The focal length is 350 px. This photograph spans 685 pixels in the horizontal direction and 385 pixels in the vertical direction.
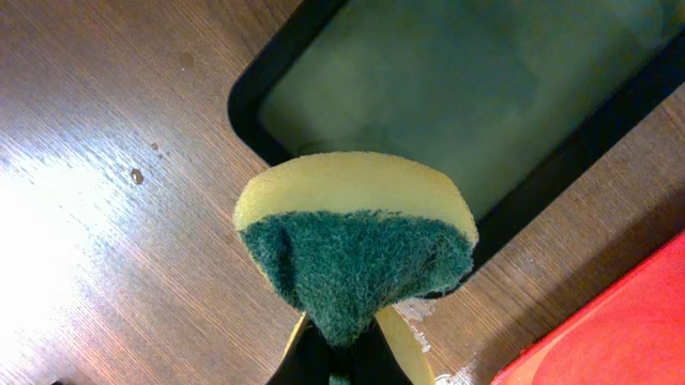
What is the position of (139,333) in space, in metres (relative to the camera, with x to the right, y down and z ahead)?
(-0.168, 0.115, 0.285)

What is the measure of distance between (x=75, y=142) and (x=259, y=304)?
7.43 inches

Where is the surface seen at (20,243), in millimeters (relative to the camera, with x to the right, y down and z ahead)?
(-263, 40, 280)

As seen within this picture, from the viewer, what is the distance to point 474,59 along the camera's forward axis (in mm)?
231

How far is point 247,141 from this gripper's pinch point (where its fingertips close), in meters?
0.148

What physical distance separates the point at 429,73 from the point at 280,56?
0.099 metres

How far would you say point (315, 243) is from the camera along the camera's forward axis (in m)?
0.067

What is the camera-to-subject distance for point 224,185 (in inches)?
10.27

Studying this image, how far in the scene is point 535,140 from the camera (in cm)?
23.6

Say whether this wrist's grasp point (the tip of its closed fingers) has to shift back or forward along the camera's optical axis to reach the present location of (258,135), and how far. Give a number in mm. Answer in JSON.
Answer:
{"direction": "forward", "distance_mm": 143}

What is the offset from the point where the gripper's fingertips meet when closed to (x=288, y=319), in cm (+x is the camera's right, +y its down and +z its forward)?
(-4.2, 6.5, 17.8)

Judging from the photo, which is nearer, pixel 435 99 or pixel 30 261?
pixel 435 99

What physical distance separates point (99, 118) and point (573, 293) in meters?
0.377

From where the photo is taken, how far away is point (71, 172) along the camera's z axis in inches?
10.55

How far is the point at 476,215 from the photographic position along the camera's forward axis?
24.6 centimetres

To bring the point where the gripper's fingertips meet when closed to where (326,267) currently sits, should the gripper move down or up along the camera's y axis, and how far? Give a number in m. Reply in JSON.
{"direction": "up", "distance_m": 0.019}

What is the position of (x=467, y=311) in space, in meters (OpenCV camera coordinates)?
(0.094, 0.089, 0.262)

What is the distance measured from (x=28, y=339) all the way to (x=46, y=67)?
8.90 inches

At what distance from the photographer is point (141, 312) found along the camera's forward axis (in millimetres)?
282

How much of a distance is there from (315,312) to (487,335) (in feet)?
0.781

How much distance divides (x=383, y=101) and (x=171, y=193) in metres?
0.173

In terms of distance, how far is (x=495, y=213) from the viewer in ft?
0.793

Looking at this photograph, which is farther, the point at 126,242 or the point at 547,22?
the point at 126,242

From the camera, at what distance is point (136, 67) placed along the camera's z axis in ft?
0.828

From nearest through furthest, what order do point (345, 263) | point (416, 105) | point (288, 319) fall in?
1. point (345, 263)
2. point (416, 105)
3. point (288, 319)

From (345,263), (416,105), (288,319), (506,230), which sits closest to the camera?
(345,263)

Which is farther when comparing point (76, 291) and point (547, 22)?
point (76, 291)
